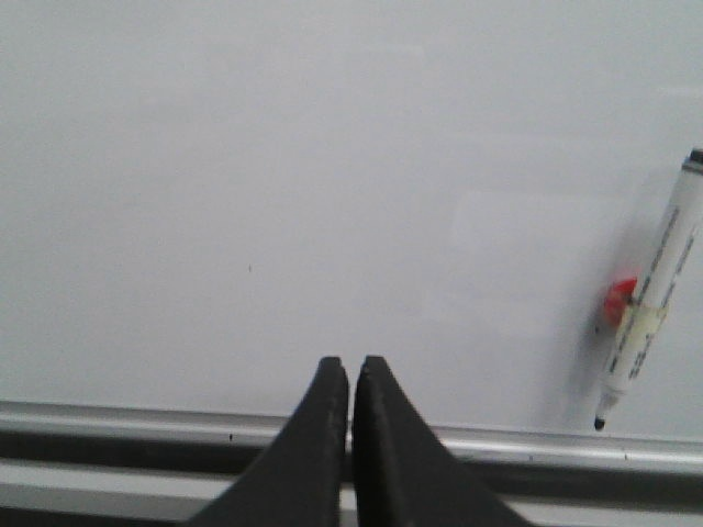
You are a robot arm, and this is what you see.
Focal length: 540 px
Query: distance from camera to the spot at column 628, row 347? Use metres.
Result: 0.252 m
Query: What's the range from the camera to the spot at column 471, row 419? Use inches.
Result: 11.9 in
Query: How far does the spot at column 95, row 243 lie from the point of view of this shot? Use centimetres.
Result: 28.8 cm
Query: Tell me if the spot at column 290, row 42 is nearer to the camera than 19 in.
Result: yes
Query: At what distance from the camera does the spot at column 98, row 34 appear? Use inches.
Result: 10.2 in
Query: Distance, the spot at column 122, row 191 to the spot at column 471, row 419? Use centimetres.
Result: 22.3 cm
